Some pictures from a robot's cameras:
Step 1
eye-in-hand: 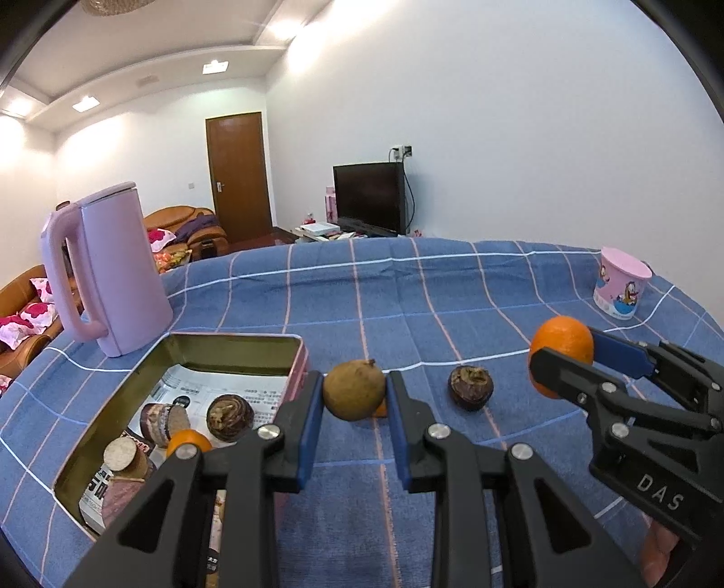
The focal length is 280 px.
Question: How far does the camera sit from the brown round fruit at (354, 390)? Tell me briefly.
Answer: It's about 104 millimeters away.

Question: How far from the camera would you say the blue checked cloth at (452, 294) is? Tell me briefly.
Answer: Estimated at 348 millimeters.

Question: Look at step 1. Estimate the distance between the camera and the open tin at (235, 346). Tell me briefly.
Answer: Somewhere near 225 millimeters.

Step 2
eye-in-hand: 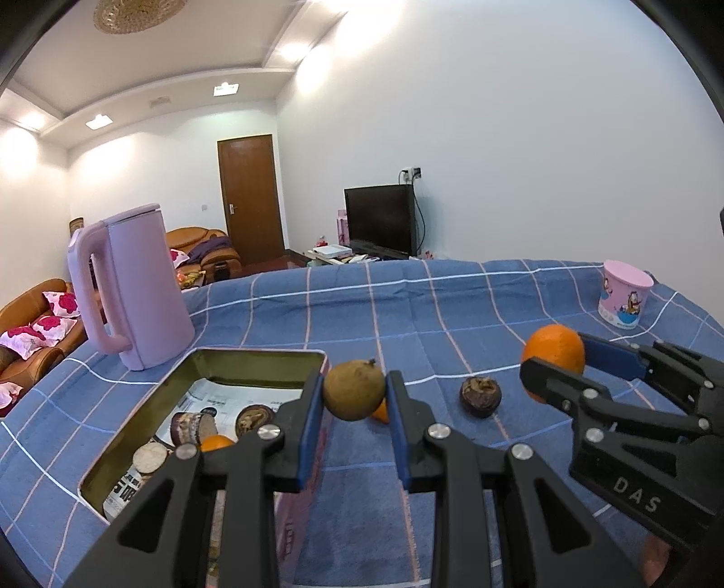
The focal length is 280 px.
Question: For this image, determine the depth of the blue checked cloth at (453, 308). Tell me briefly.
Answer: 370 millimeters or so.

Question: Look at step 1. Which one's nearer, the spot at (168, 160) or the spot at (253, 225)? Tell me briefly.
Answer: I'd say the spot at (168, 160).

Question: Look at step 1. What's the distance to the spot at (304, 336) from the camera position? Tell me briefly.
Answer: About 297 millimeters from the camera.

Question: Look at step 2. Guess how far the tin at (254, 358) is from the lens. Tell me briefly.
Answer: The camera is 247 millimeters from the tin at (254, 358).

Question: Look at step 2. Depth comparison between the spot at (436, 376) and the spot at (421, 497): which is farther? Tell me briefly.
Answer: Farther: the spot at (436, 376)

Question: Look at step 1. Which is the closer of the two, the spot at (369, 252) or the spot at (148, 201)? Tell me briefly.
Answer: The spot at (369, 252), I think.

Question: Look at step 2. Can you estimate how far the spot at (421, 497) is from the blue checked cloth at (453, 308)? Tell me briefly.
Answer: ~274 millimeters

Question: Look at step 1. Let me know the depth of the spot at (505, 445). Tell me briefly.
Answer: The camera is 157 millimeters from the spot at (505, 445).

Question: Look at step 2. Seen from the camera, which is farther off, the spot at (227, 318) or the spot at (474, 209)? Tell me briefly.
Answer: It would be the spot at (474, 209).

